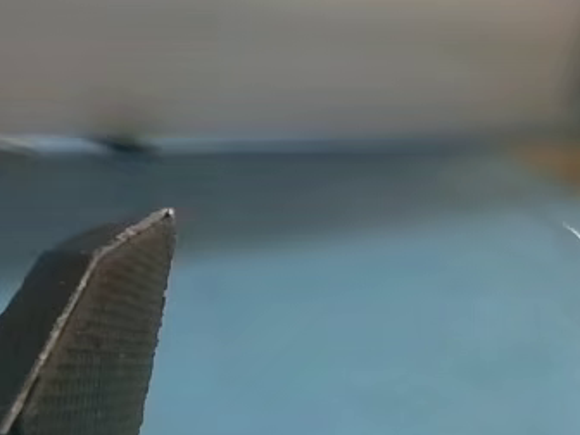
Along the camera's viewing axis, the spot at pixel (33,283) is 3.0 inches out.
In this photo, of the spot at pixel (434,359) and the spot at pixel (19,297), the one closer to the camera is the spot at pixel (19,297).
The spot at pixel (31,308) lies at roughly 2.9 inches from the camera.
